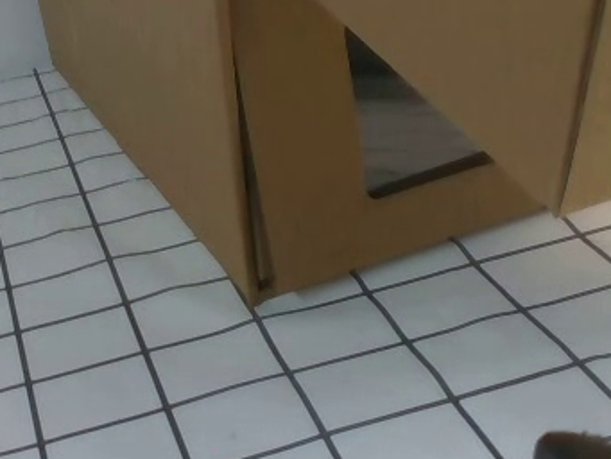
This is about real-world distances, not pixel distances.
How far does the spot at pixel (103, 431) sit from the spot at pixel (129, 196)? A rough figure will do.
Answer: 7 inches.
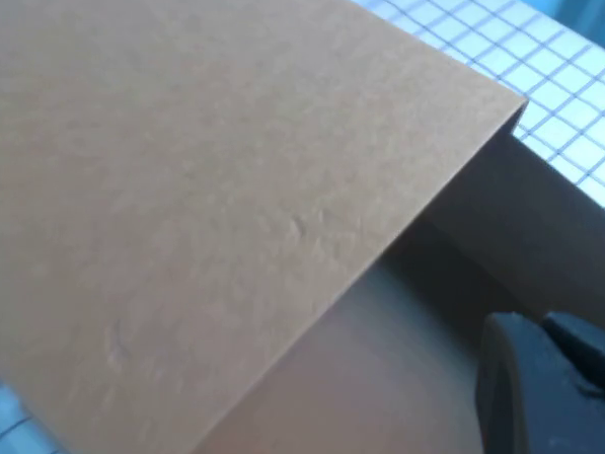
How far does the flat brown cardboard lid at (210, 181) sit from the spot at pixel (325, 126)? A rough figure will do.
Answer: 3 inches.
